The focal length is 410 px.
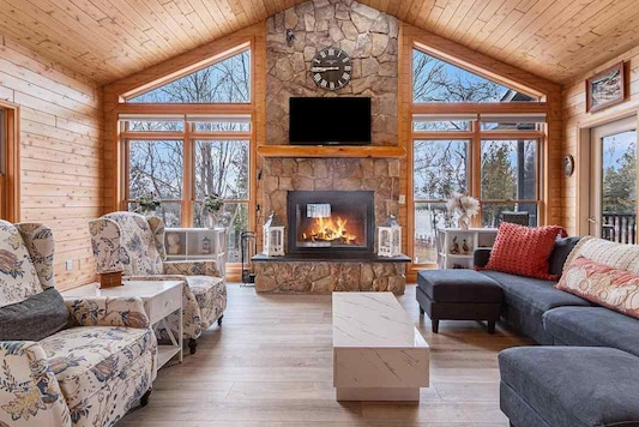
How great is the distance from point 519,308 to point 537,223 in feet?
10.0

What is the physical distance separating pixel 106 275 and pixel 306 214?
3155 mm

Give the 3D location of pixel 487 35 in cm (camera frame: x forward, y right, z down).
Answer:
(510, 209, -222)

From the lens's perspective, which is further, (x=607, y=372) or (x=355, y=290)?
(x=355, y=290)

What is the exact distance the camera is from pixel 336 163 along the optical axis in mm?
5557

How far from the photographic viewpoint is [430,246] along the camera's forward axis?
5826mm

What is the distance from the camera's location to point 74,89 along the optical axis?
17.0 feet

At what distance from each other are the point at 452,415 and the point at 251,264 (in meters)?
4.07

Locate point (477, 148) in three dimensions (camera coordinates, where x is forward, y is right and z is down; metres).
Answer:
(5.76, 2.23, -0.92)

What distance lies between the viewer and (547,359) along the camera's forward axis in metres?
1.75

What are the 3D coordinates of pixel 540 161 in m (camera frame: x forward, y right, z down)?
(5.77, 3.12, -0.74)

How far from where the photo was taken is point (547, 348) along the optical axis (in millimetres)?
1895

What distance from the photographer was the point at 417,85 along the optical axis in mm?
5812

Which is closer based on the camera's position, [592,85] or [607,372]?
[607,372]

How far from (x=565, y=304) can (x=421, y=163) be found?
3.25 metres

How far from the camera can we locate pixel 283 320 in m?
3.94

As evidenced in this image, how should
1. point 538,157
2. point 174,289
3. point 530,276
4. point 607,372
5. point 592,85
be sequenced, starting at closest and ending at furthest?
point 607,372 → point 174,289 → point 530,276 → point 592,85 → point 538,157

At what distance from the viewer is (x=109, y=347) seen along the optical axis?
77.2 inches

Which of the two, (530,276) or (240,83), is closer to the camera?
(530,276)

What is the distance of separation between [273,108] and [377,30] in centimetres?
177

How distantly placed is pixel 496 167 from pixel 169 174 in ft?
15.4

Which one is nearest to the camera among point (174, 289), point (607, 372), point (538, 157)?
point (607, 372)

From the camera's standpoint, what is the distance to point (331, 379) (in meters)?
2.62
